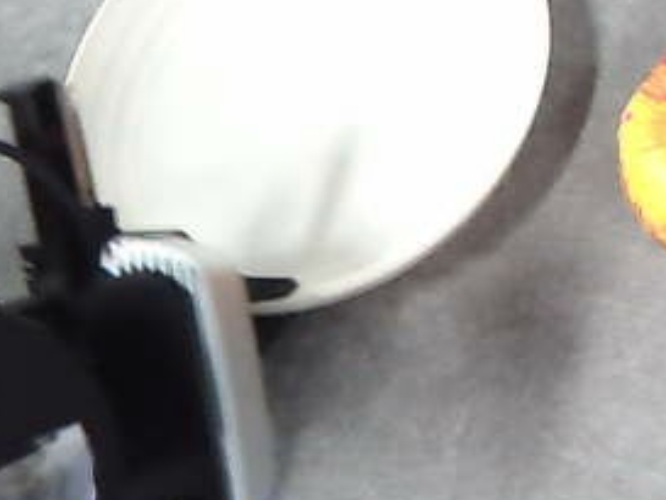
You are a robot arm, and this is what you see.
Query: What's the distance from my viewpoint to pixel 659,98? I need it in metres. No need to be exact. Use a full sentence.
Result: In camera coordinates, pixel 659,98 has a depth of 0.31 m.
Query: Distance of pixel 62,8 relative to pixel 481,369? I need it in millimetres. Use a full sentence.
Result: The distance from pixel 481,369 to pixel 62,8 is 268 mm.
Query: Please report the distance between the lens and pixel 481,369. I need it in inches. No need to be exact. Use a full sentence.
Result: The camera sees pixel 481,369 at a depth of 15 in.
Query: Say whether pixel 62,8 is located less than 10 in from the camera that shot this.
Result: No
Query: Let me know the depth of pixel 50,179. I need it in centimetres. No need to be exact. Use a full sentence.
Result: In this image, the depth of pixel 50,179 is roughly 30 cm.
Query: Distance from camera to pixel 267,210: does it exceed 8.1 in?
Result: Yes
